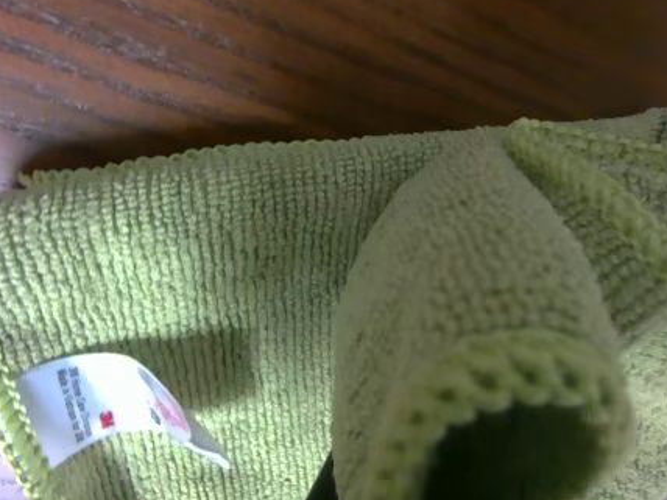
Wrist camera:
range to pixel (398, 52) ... 0.10 m
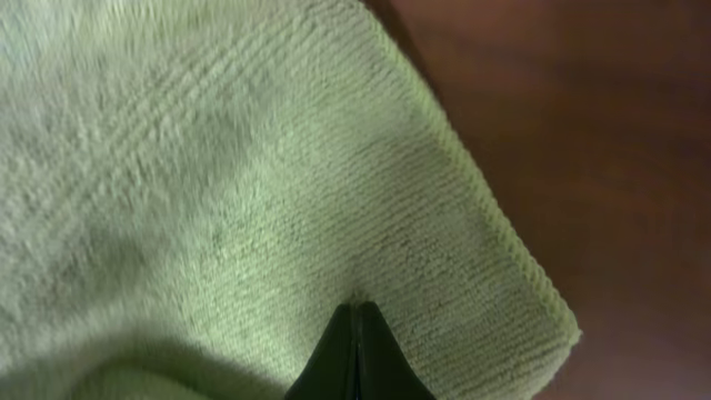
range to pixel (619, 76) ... 0.09 m
